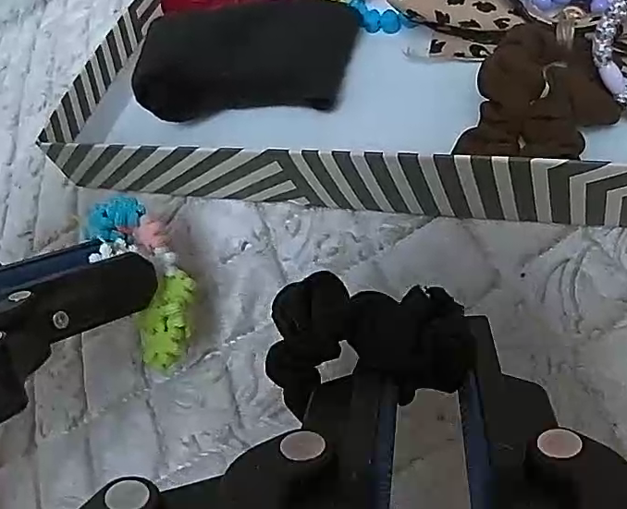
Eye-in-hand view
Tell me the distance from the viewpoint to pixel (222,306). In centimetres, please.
21.1 centimetres
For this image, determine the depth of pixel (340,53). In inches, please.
9.3 inches
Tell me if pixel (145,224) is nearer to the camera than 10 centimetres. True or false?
false
